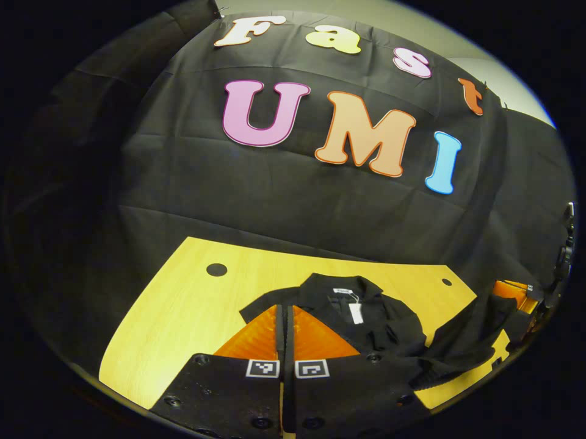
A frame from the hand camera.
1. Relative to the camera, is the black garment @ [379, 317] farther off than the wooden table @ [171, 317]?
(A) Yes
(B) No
A
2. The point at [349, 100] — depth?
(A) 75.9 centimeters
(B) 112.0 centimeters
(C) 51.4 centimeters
C
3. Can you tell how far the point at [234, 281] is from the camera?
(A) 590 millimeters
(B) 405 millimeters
B
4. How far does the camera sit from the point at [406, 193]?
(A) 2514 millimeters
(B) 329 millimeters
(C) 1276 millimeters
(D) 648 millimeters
D
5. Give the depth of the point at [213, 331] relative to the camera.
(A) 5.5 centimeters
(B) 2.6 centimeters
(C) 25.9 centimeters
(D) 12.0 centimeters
C
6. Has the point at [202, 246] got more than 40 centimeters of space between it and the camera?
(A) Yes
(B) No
A
